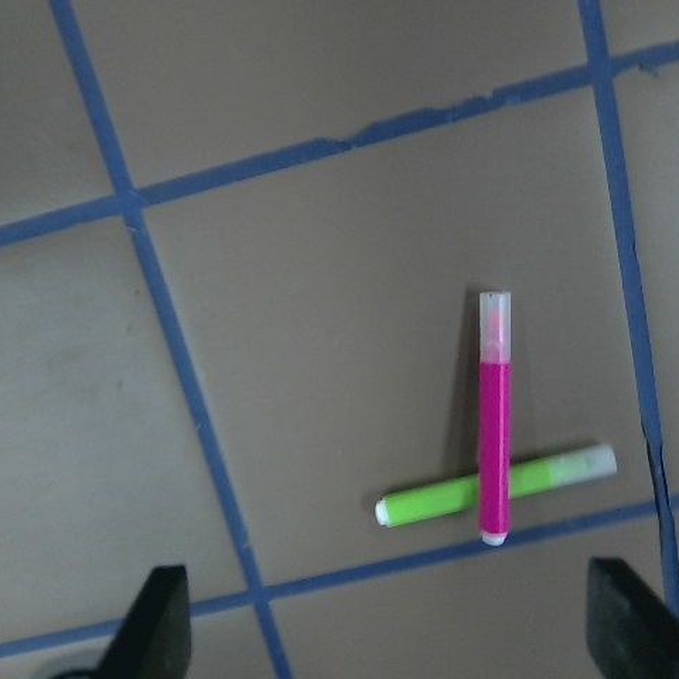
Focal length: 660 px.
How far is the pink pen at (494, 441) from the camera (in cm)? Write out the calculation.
True size ≈ 13.3 cm
Edge pixels: (494, 293), (494, 545)
Size in pixels = 545 - 293 = 252 px
Depth = focal length × true size / size in pixels = 660 × 13.3 / 252 = 34.8 cm
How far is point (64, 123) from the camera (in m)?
0.323
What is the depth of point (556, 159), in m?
0.325
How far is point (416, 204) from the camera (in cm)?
33.2
